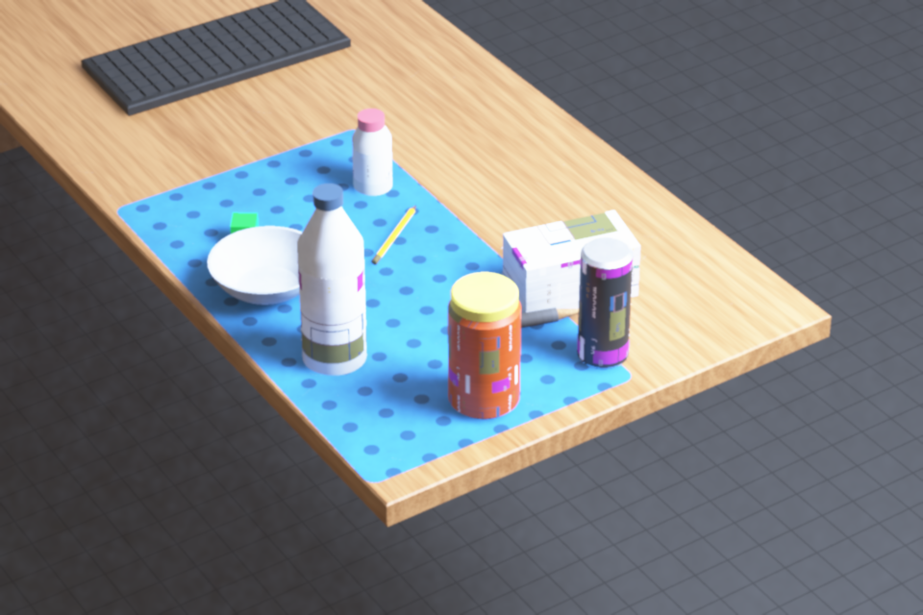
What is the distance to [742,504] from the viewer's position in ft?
11.27

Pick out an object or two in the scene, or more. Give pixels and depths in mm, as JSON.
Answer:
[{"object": "keyboard", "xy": [213, 55], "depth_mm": 3103}, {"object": "can", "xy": [604, 303], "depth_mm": 2576}]

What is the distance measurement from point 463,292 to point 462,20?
201.6cm

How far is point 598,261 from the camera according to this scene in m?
2.55

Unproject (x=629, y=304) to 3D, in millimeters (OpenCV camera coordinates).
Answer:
(169, -3, 2596)

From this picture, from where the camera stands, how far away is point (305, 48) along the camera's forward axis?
122.86 inches

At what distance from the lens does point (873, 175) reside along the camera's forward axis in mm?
4071

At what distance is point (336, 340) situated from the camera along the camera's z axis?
2.60 meters

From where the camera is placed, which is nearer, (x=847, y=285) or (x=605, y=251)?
(x=605, y=251)

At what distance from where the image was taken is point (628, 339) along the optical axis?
2625 millimetres

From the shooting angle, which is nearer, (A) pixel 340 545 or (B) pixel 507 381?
(B) pixel 507 381

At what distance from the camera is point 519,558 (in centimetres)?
334.9

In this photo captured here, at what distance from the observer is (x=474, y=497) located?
11.312ft

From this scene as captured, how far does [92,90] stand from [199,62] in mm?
132

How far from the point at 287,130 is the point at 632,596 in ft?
2.53

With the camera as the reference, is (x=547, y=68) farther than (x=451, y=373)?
Yes

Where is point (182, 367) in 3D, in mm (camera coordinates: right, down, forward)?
(-399, 86, 3678)

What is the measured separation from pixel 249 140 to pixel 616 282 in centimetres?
60.2
